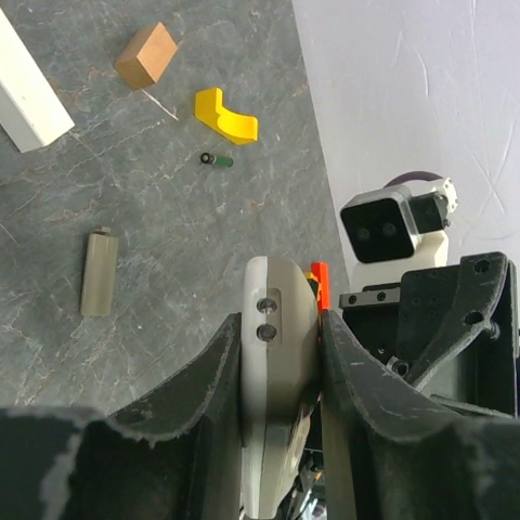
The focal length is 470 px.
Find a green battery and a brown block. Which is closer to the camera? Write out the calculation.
Green battery: pixel (209, 159), depth ~ 44.9 cm
Brown block: pixel (148, 53), depth ~ 35.5 cm
Comparison: 35.5 < 44.9
Closer: brown block
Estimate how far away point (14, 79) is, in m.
0.255
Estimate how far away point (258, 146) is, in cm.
54.8
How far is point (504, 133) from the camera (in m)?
0.665
